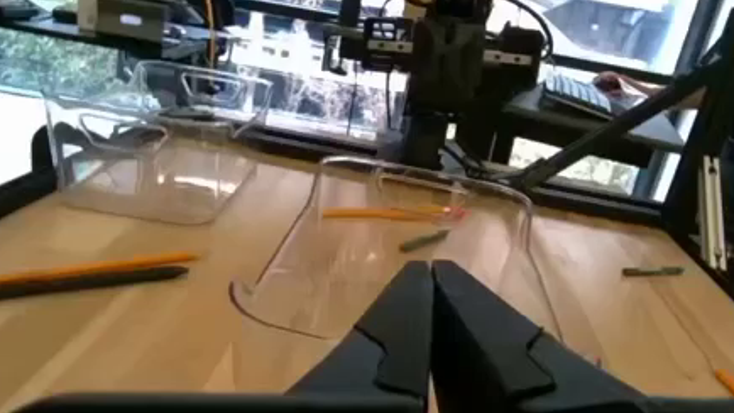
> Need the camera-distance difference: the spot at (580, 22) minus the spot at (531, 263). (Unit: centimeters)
Around 276 cm deeper.
